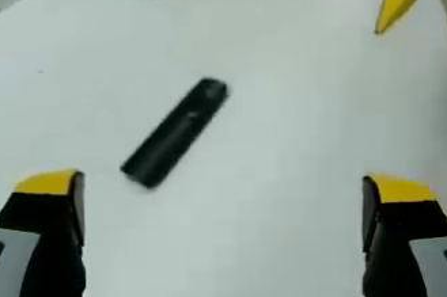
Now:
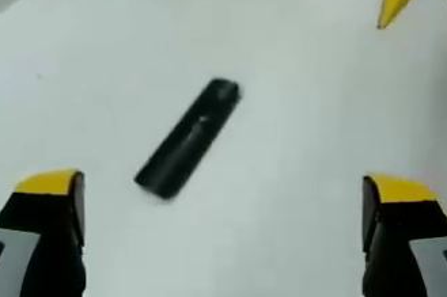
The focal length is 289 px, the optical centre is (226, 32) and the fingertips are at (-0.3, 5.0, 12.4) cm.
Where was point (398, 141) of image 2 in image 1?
[389, 145]
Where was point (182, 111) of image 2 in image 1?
[171, 107]
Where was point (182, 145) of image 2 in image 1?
[169, 137]
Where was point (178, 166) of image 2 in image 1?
[164, 157]
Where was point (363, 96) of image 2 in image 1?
[355, 100]
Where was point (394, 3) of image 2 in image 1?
[393, 9]
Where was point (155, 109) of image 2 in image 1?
[147, 104]
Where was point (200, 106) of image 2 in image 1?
[189, 103]
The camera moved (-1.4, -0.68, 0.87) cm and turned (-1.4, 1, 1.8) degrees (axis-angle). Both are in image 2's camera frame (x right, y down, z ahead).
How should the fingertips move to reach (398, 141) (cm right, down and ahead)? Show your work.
In image 1: (389, 145)
Lens distortion: too large to triangulate
Depth by eye ≈ 22.2 cm
Right of the camera ≈ 16.1 cm
Down from the camera ≈ 10.2 cm
From the fingertips = (right, down, depth) - fingertips = (16.1, 10.2, 22.2) - (-0.3, 5.0, 12.4) = (16.4, 5.2, 9.8) cm
Between the fingers? no
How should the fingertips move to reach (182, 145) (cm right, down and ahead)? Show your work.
In image 1: (169, 137)
Lens distortion: too large to triangulate
Depth by eye ≈ 25.3 cm
Right of the camera ≈ -4.1 cm
Down from the camera ≈ 10.5 cm
From the fingertips = (right, down, depth) - fingertips = (-4.1, 10.5, 25.3) - (-0.3, 5.0, 12.4) = (-3.8, 5.5, 12.9) cm
Between the fingers? no
